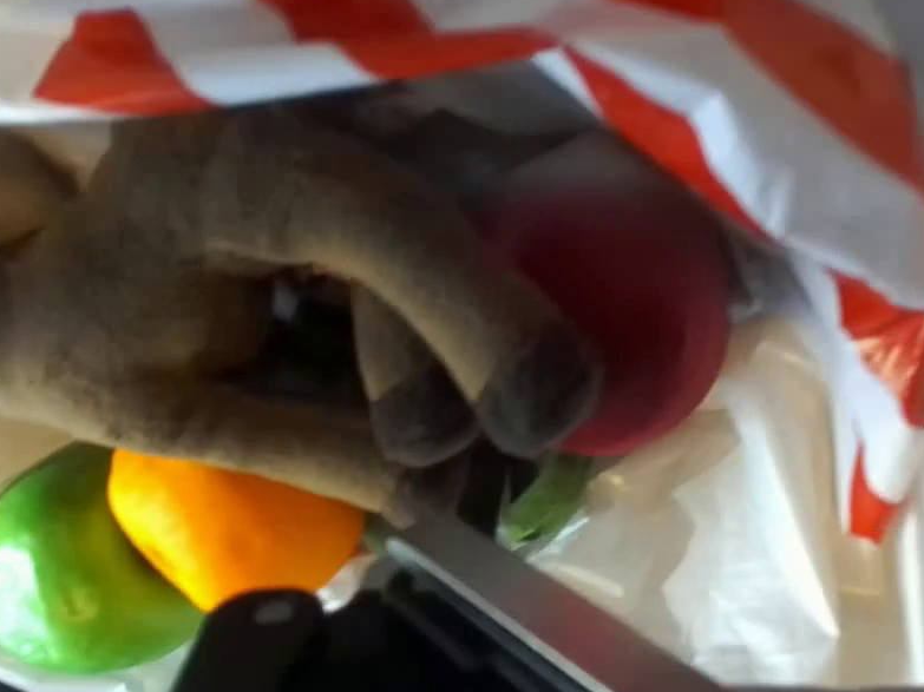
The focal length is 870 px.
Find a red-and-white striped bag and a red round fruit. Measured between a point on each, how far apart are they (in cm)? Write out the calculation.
Red-and-white striped bag: at (649, 41), depth ≈ 14.5 cm
Red round fruit: at (649, 336), depth ≈ 19.9 cm
Difference across the image ≈ 4.7 cm
Depth difference = 19.9 - 14.5 = 5.4 cm
Total distance = √(difference across the image² + depth difference²) = √(4.7² + 5.4²) = 7.2 cm
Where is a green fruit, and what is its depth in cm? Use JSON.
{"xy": [64, 571], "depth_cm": 26.4}
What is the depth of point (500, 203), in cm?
19.7
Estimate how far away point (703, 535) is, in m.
0.25
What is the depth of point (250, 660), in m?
0.10
